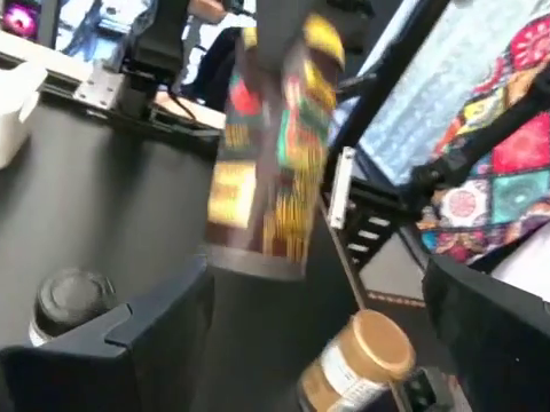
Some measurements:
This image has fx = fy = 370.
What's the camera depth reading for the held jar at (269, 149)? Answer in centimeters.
15.9
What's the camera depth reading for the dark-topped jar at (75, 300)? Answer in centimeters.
22.7
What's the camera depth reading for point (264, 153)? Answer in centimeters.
15.9
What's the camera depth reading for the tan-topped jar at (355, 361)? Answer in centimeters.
30.8
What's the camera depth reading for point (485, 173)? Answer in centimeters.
227.5
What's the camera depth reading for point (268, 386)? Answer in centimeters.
36.2
